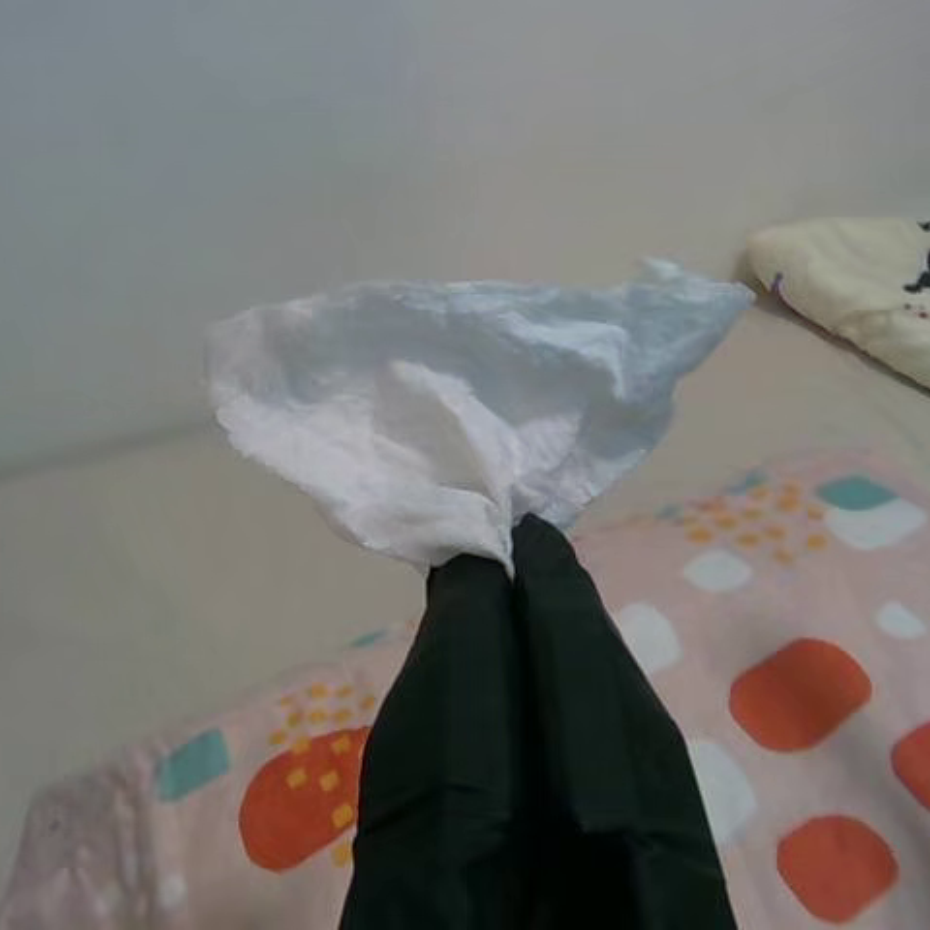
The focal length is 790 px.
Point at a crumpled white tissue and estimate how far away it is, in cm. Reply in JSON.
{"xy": [456, 398], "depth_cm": 11.5}
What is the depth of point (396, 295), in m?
0.113
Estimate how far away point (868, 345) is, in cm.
91.5
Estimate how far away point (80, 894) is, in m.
0.380
